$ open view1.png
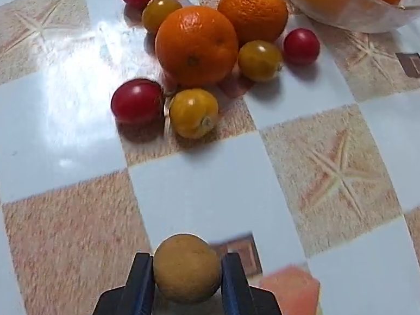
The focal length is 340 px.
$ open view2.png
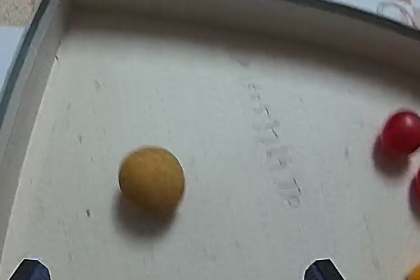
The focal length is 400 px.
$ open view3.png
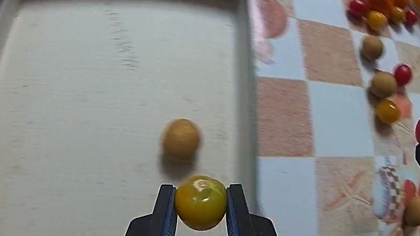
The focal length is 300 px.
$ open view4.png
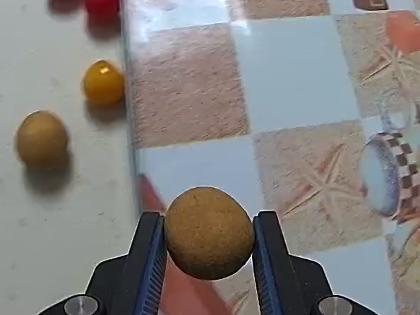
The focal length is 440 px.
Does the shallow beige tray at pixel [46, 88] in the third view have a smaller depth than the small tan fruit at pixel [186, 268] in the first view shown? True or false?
false
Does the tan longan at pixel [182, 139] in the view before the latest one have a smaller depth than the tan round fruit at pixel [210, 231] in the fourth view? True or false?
false
